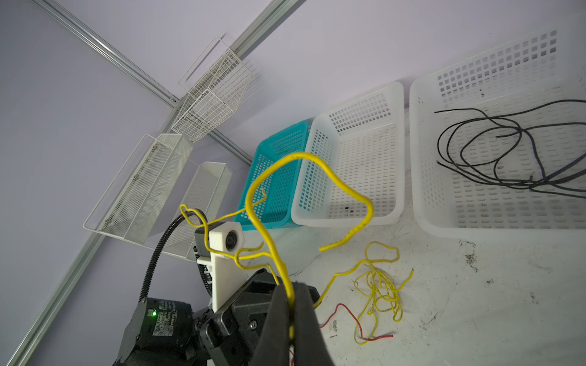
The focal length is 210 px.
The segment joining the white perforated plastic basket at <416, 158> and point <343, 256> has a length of ten inches.
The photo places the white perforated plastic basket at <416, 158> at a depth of fifteen inches.
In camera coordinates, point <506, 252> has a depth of thirteen inches.
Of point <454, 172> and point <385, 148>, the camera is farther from point <385, 148>.
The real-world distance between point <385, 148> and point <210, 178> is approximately twenty-five inches.
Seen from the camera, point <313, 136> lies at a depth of twenty-five inches.
